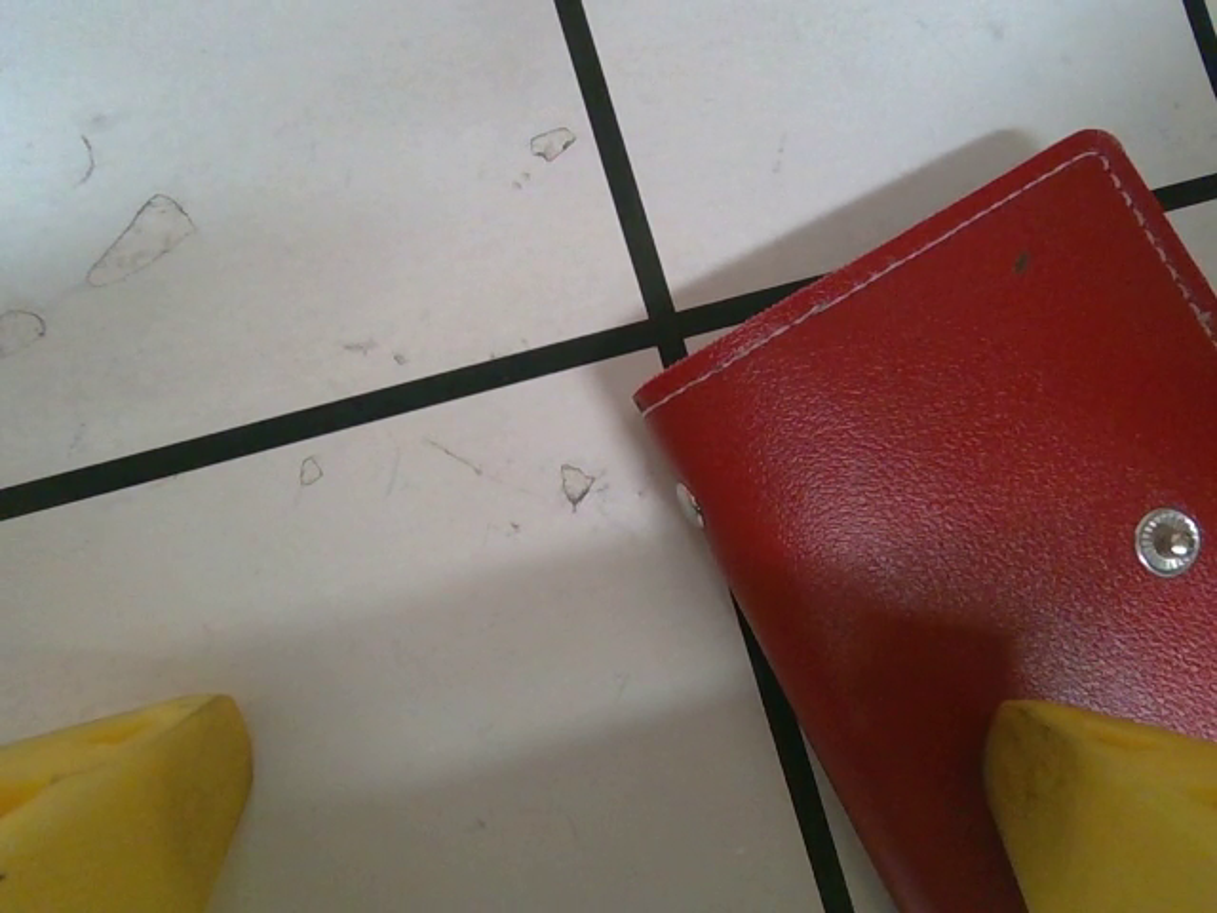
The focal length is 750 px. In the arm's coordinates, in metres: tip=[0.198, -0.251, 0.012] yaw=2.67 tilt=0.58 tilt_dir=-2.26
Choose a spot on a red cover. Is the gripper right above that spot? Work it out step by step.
Red cover: at (927, 451)
Where the gripper would land: (608, 721)
Error right in the picture ~ 0.037 m
Error up in the picture ~ 0.035 m
Picture right, in the arm's axes = (cos(yaw), sin(yaw)) = (cos(2.67), sin(2.67)) = (-0.891, 0.454)
Picture up, in the arm's axes = (-sin(yaw), cos(yaw)) = (-0.454, -0.891)
Move = error right * picture right + error up * picture up = 0.037 * (-0.891, 0.454) + 0.035 * (-0.454, -0.891) = (-0.049, -0.014) m
Target = tip + move = (0.198, -0.251) + (-0.049, -0.014) = (0.149, -0.265) m
Length of the move = sqrt((-0.049)**2 + (-0.014)**2) = 0.051 m
Lined up (within 0.02 m)? 0.051 >= 0.02, so no
